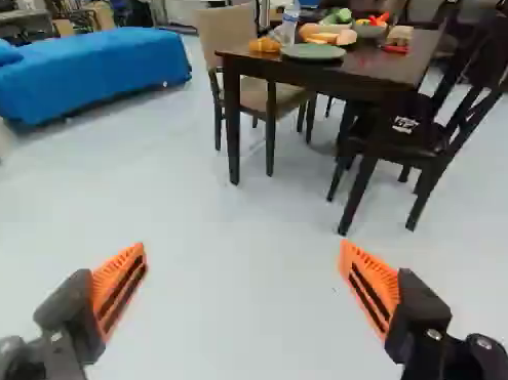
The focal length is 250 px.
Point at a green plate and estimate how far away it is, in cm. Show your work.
Position in the image: (307, 51)
Opposite edges: (281, 52), (345, 52)
Size in pixels = 345 − 281 = 64 px
Real size ≈ 24.6 cm
Distance = focal length × real size / size in pixels = 250 × 24.6 / 64 = 96.1 cm
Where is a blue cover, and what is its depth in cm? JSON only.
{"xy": [65, 74], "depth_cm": 192.7}
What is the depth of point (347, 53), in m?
0.984
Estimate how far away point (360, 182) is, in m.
0.981
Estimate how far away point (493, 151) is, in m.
1.766
